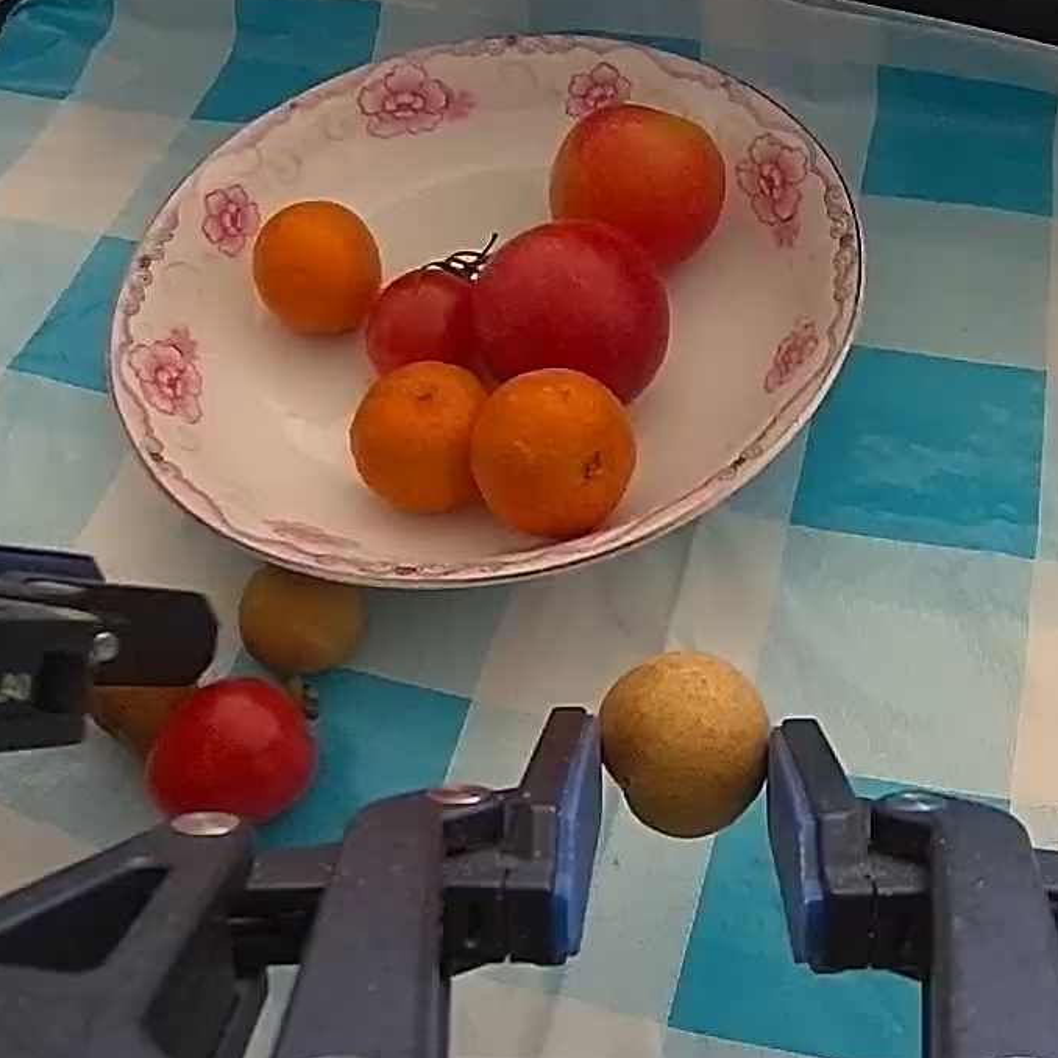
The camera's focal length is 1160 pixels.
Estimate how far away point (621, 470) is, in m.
0.237
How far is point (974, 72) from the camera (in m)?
0.325
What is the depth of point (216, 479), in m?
0.248
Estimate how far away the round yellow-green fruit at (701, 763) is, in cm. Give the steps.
Actual size ≈ 2.3 cm
Edge pixels: (642, 661), (733, 819)
Apparent size = √((733 − 642)² + (819 − 661)²) = 182 px
Distance from the camera = focal length × actual size ÷ apparent size = 1160 × 2.3 ÷ 182 = 14.7 cm
